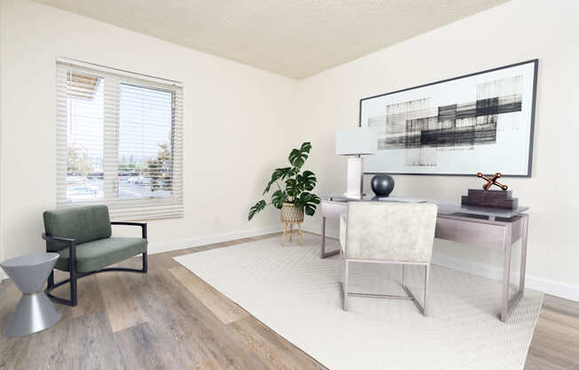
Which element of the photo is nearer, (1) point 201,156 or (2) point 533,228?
(2) point 533,228

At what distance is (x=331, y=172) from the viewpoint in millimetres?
4219

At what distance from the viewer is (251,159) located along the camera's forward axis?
13.9ft

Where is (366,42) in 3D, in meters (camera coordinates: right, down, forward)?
(0.92, -1.70, 3.29)

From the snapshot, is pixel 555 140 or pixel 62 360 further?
pixel 555 140

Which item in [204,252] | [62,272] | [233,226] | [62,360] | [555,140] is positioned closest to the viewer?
[62,360]

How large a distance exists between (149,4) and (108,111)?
3.93ft

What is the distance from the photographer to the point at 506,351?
1.55 meters

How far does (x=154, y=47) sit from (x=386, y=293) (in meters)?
3.64

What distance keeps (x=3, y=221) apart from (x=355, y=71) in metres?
4.20

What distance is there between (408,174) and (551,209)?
1264 millimetres

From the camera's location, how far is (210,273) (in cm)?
270

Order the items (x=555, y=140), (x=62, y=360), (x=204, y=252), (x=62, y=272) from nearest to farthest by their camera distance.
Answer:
(x=62, y=360)
(x=555, y=140)
(x=62, y=272)
(x=204, y=252)

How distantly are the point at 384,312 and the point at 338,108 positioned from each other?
2927 millimetres

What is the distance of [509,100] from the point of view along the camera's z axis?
251cm

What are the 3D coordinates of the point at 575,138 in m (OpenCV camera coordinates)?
(2.29, -0.37, 2.21)

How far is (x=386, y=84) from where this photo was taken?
3451 millimetres

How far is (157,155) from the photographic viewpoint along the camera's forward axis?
11.1ft

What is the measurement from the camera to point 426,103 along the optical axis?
3068mm

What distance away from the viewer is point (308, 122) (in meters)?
4.57

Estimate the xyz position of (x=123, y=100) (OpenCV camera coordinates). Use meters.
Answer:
(-1.90, -0.96, 3.15)

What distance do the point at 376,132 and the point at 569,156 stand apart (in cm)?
153

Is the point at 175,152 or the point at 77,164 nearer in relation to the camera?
the point at 77,164
